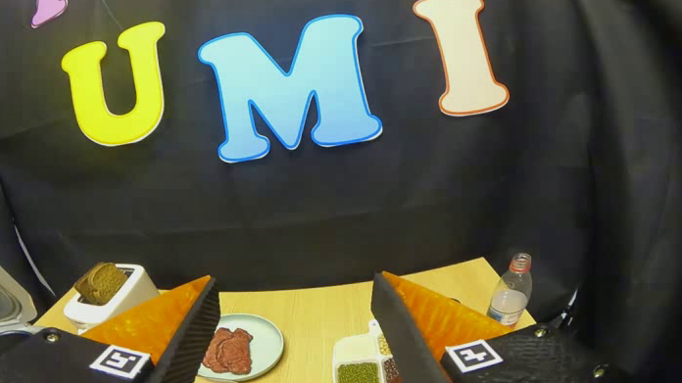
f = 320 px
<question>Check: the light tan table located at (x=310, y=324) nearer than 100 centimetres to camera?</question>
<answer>Yes.</answer>
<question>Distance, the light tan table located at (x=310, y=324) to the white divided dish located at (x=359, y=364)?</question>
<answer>approx 15.4 centimetres</answer>
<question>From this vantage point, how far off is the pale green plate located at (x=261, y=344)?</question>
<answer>Depth: 51.4 centimetres.</answer>
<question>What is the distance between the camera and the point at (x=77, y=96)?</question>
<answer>That's 52.3 centimetres.</answer>
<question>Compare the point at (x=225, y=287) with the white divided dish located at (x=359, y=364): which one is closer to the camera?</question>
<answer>The white divided dish located at (x=359, y=364) is closest.</answer>
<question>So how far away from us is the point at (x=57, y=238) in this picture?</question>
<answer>About 63.9 centimetres from the camera.</answer>
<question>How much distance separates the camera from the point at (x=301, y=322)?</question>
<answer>Roughly 57.3 centimetres.</answer>
